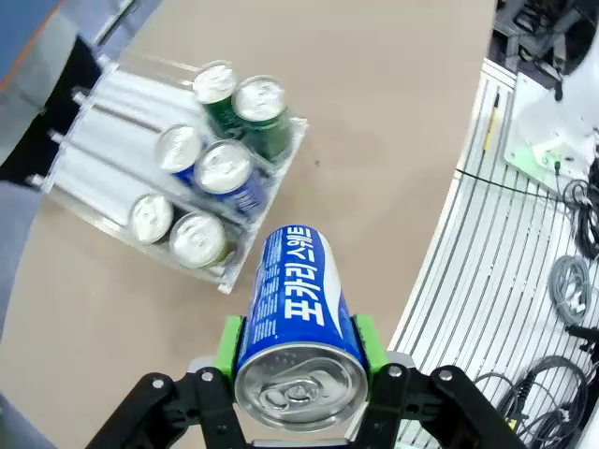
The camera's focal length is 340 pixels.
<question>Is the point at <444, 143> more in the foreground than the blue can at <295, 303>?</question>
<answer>Nope.</answer>
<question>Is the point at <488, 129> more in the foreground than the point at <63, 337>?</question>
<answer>Nope.</answer>
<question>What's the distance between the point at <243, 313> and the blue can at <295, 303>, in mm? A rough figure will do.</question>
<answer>316 mm.</answer>
